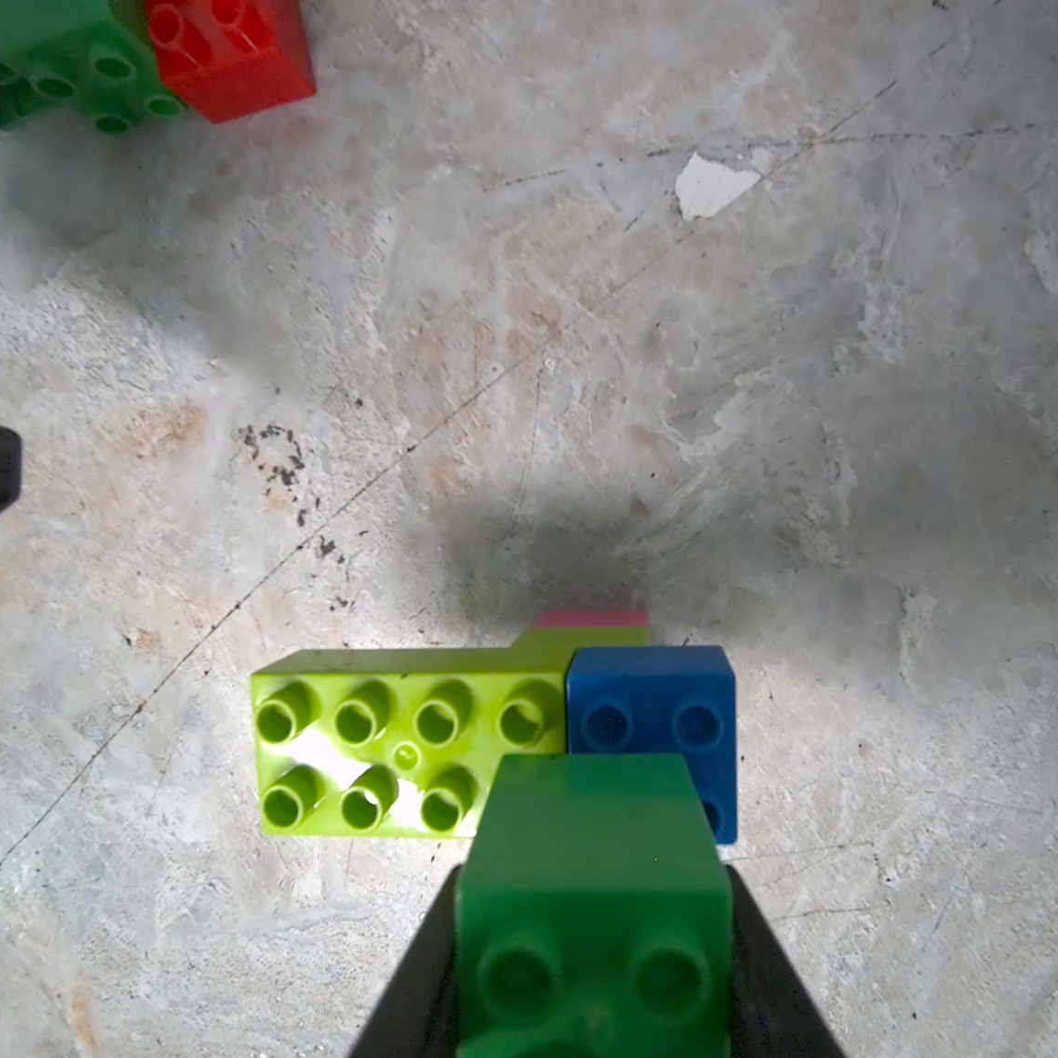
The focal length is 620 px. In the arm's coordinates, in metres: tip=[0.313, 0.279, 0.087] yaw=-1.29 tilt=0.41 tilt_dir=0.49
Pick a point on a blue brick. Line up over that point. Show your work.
Blue brick: pixel (651, 728)
Going straight down, the gripper lands at: (583, 900)
Error right in the picture ~ 0.010 m
Error up in the picture ~ 0.018 m
Picture right, in the arm's axes = (cos(yaw), sin(yaw)) = (cos(-1.29), sin(-1.29)) = (0.277, -0.961)
Picture up, in the arm's axes = (-sin(yaw), cos(yaw)) = (0.961, 0.277)
Move = error right * picture right + error up * picture up = 0.010 * (0.277, -0.961) + 0.018 * (0.961, 0.277) = (0.020, -0.005) m
Target = tip + move = (0.313, 0.279) + (0.020, -0.005) = (0.333, 0.274) m
Length of the move = sqrt(0.020**2 + (-0.005)**2) = 0.021 m
Lined up before the move (within 0.02 m)? 0.021 >= 0.02, so no
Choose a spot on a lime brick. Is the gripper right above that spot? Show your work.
Lime brick: pixel (408, 746)
Going straight down, the gripper lands at: (583, 900)
Error right in the picture ~ -0.038 m
Error up in the picture ~ 0.011 m
Picture right, in the arm's axes = (cos(yaw), sin(yaw)) = (cos(-1.29), sin(-1.29)) = (0.277, -0.961)
Picture up, in the arm's axes = (-sin(yaw), cos(yaw)) = (0.961, 0.277)
Move = error right * picture right + error up * picture up = -0.038 * (0.277, -0.961) + 0.011 * (0.961, 0.277) = (0.000, 0.040) m
Target = tip + move = (0.313, 0.279) + (0.000, 0.040) = (0.313, 0.319) m
Length of the move = sqrt(0.000**2 + 0.040**2) = 0.040 m
Lined up (within 0.02 m)? 0.040 >= 0.02, so no
